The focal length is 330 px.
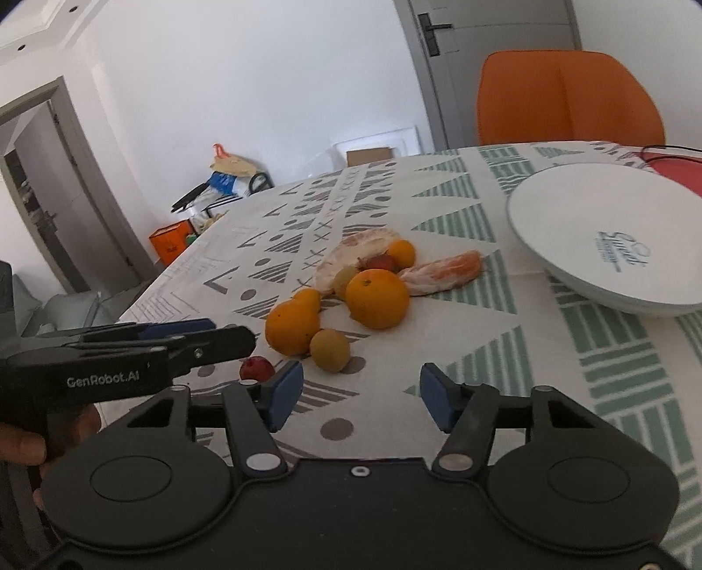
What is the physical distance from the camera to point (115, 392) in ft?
0.327

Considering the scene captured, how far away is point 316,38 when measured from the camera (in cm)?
130.4

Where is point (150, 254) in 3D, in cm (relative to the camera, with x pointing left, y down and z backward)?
(180.6, -30.6, -238.1)

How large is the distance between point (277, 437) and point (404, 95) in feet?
5.498

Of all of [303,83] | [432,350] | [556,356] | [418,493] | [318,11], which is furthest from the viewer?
[303,83]

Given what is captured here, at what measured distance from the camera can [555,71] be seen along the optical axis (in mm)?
532

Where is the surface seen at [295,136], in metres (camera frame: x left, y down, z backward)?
(0.369, -0.874, -1.695)

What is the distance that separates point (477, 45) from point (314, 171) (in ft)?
3.517

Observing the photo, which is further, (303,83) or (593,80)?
(303,83)

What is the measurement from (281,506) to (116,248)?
309.6cm

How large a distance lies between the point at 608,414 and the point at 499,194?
254mm

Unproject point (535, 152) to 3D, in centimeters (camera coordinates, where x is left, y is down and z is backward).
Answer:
(-24.6, -19.3, -38.5)

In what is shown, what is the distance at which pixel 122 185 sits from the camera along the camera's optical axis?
203.4 cm

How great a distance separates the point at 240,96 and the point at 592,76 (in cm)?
176.1

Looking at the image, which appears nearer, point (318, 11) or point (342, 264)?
point (342, 264)

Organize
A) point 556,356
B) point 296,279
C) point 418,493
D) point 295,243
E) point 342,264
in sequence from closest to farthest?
1. point 418,493
2. point 556,356
3. point 342,264
4. point 296,279
5. point 295,243

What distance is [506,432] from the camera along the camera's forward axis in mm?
135

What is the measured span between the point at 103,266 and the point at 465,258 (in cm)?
329.5

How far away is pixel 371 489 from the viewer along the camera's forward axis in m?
0.050

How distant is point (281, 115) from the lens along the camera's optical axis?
1.624 m

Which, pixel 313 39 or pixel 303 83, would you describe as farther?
pixel 303 83

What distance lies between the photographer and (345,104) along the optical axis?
5.023 feet

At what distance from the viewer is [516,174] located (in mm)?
342
